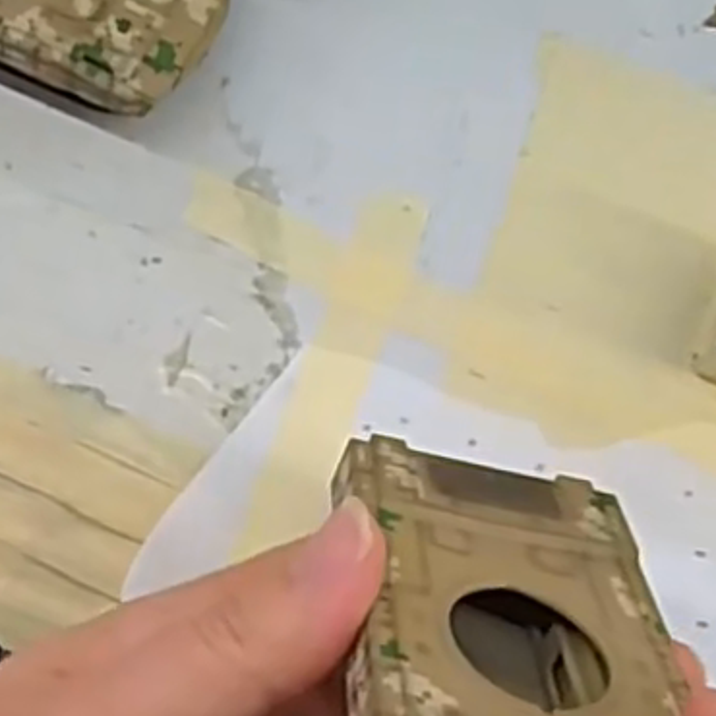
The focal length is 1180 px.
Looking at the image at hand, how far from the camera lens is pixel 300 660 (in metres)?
0.174

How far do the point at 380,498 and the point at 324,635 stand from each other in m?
0.032

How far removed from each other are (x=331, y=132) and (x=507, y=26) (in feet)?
0.174

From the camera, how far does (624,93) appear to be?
309mm

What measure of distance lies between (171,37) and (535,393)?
11.7cm

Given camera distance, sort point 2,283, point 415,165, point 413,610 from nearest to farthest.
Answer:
point 413,610 → point 2,283 → point 415,165

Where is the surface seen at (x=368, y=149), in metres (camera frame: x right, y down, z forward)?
(0.002, -0.051, 0.294)

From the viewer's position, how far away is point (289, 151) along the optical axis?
0.291 m

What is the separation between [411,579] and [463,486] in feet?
0.094

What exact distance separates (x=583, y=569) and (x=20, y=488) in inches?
4.65

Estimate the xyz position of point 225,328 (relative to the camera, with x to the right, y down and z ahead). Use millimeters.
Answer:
(-31, -7, 273)

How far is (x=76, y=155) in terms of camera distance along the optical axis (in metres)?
0.280

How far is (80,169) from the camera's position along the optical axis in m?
0.280

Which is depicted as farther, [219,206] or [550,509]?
[219,206]

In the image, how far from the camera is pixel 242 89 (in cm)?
29.3

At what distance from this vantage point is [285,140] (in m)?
0.291

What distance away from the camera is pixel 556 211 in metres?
0.295

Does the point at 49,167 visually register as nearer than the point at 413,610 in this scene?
No

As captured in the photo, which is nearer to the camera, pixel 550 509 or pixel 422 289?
pixel 550 509

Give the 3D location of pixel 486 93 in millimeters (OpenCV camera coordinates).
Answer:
(31, -65, 302)

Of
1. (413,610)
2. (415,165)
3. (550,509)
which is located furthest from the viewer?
(415,165)

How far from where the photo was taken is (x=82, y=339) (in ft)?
0.873

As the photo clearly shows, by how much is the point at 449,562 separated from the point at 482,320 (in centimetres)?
10.1
